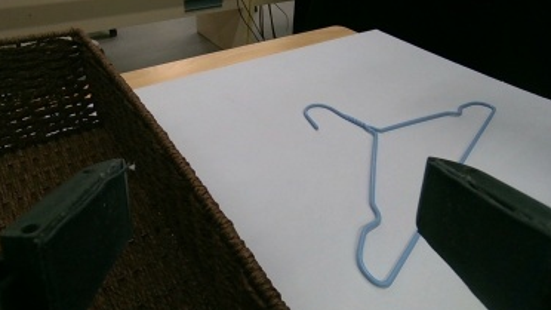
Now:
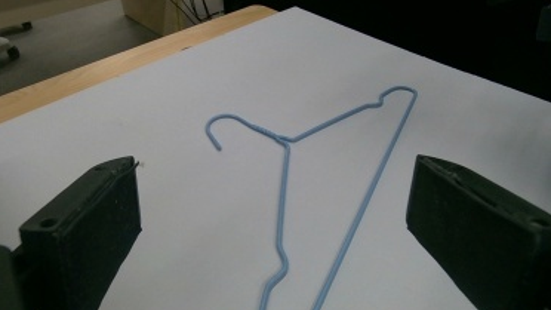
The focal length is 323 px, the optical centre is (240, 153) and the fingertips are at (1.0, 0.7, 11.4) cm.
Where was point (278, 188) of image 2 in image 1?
[369, 163]
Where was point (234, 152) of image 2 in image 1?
[329, 132]
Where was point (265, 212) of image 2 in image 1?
[359, 179]
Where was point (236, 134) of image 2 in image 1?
[330, 119]
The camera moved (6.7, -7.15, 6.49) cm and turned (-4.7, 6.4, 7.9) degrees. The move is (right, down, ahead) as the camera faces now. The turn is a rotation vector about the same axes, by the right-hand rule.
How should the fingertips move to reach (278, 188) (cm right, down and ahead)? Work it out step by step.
Match in image 1: (369, 163)
Lens distortion: small
Corrected for the turn = (369, 163) rotated by (4.7, -6.4, -7.9) degrees = (328, 122)
Shift in y = 122 - 188 = -66 px
Pixels from centre = 122 - 153 = -31 px
Depth = (focal length · move down - pixels from centre · move ahead) / shift = (323 · (-7.15) - (-31) · 6.49) / (-66) = (-2309.45 - (-201.19)) / (-66) = -2108.26 / (-66) = 31.9 cm
Right of the camera = (x - centre x) · depth / focal length = (278 - 240) · 31.9 / 323 = 3.8 cm
Down from the camera = (y - centre y) · depth / focal length = (188 - 153) · 31.9 / 323 = 3.5 cm
From the fingertips = (right, down, depth) - fingertips = (3.8, 3.5, 31.9) - (1.0, 0.7, 11.4) = (2.8, 2.8, 20.5) cm
Between the fingers? no
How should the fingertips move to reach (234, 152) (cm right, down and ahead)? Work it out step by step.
Match in image 1: (329, 132)
Lens distortion: small
Corrected for the turn = (329, 132) rotated by (4.7, -6.4, -7.9) degrees = (287, 97)
Shift in y = 97 - 152 = -55 px
Pixels from centre = 97 - 153 = -56 px
Depth = (focal length · move down - pixels from centre · move ahead) / shift = (323 · (-7.15) - (-56) · 6.49) / (-55) = (-2309.45 - (-363.44)) / (-55) = -1946.01 / (-55) = 35.4 cm
Right of the camera = (x - centre x) · depth / focal length = (234 - 240) · 35.4 / 323 = -0.7 cm
Down from the camera = (y - centre y) · depth / focal length = (152 - 153) · 35.4 / 323 = -0.1 cm
From the fingertips = (right, down, depth) - fingertips = (-0.7, -0.1, 35.4) - (1.0, 0.7, 11.4) = (-1.7, -0.8, 24.0) cm
Between the fingers? no
